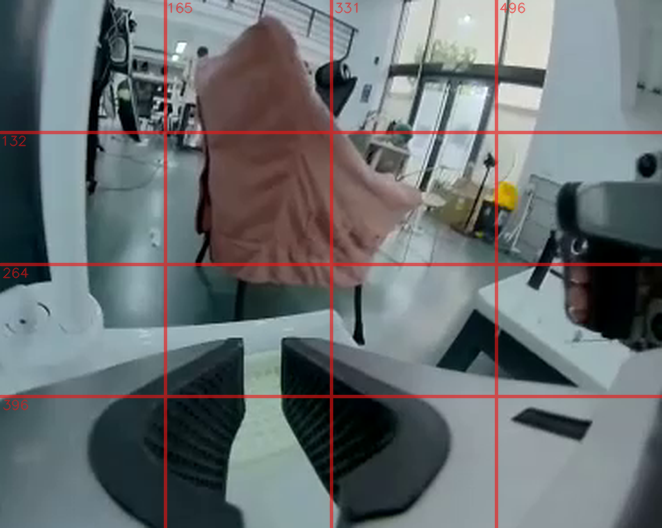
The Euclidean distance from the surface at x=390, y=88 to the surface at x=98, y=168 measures 6.24 m.
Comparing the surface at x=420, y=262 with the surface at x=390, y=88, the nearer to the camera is the surface at x=420, y=262.
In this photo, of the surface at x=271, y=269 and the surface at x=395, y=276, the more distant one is the surface at x=395, y=276.
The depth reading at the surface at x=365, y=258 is 0.91 m.
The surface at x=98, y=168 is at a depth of 1.65 m.
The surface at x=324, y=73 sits 1.35 m from the camera.
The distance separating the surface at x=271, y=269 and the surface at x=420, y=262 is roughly 1.87 m.
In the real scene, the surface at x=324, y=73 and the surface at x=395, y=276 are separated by 1.38 m, point to point.
